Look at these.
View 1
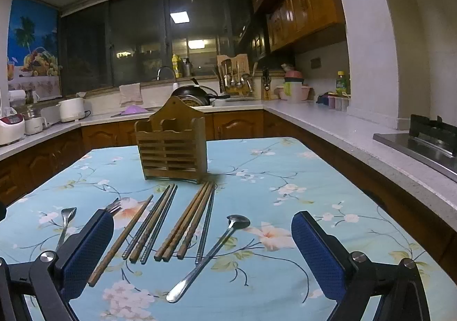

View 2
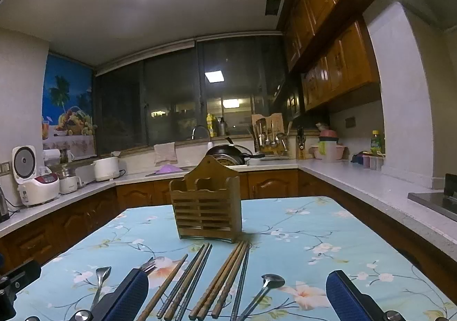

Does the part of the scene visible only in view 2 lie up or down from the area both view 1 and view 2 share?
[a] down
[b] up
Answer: [b]
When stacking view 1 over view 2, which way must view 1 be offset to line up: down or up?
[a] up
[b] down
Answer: [b]
